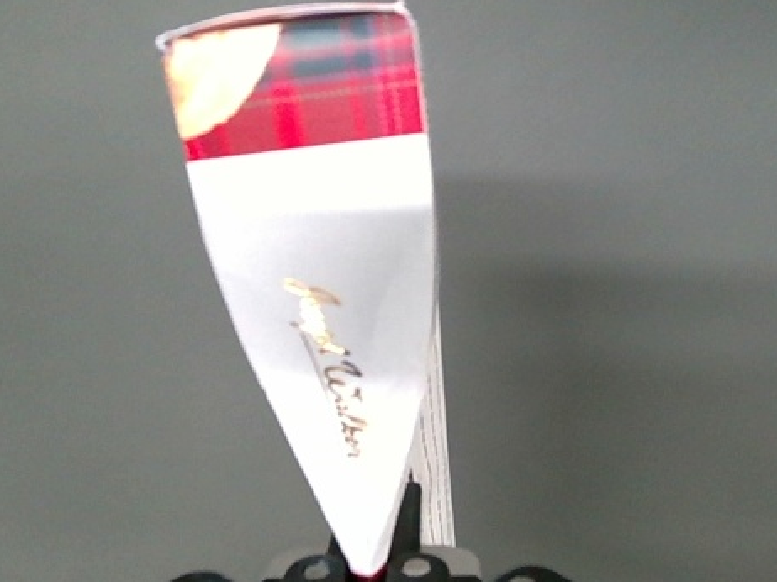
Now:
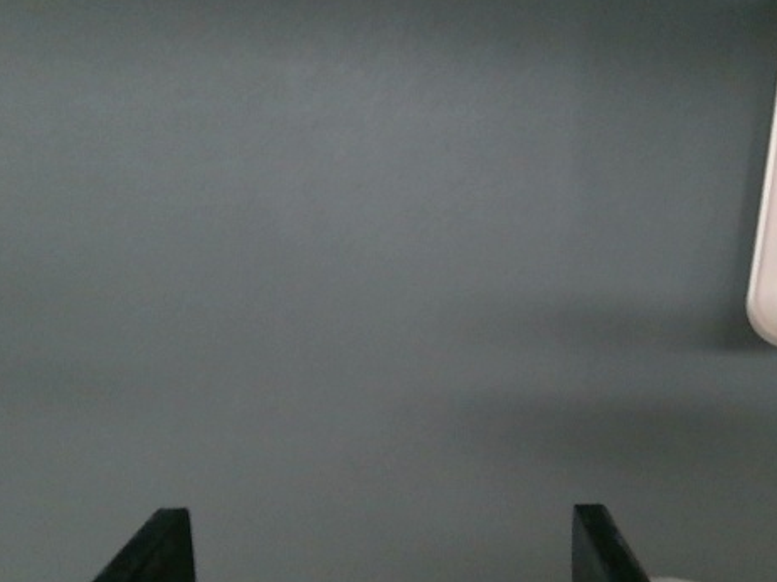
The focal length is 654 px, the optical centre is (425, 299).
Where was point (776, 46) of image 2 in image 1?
out of view
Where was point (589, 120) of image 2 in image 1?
out of view
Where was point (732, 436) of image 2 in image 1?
out of view
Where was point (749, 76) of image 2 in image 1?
out of view
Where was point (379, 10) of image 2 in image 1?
out of view
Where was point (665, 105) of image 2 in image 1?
out of view
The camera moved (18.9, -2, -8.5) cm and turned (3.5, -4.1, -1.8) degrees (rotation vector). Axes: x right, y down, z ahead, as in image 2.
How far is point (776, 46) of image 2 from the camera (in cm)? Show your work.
In image 1: out of view, so can't triangulate
Depth by eye ≈ 44.4 cm
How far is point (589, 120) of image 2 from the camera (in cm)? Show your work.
In image 1: out of view, so can't triangulate
Depth by eye ≈ 46.7 cm
